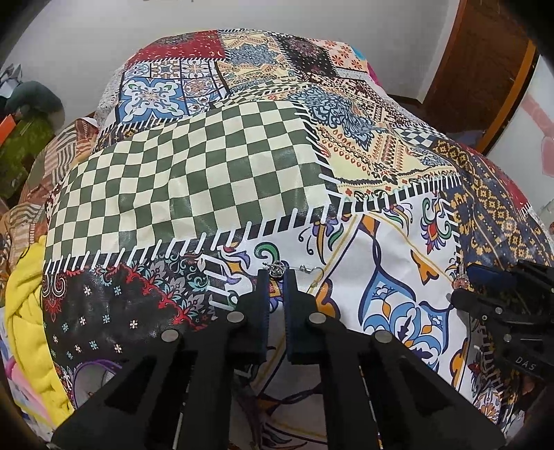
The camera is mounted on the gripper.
Tell me the distance from the camera to the spot at pixel (x=286, y=373).
The depth is 3.7 inches.

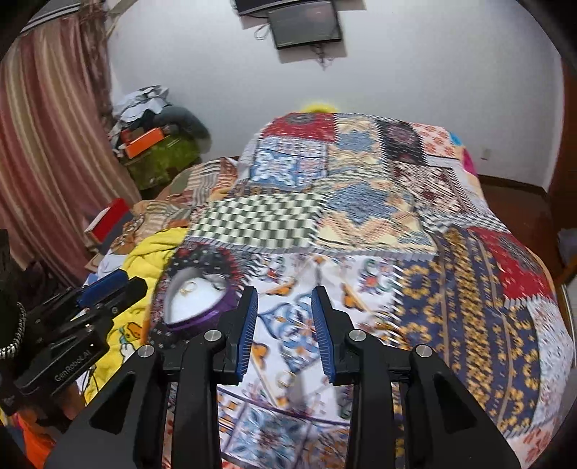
Tell me the distance from the camera to the spot at pixel (x=291, y=383).
The depth is 7.7 inches.

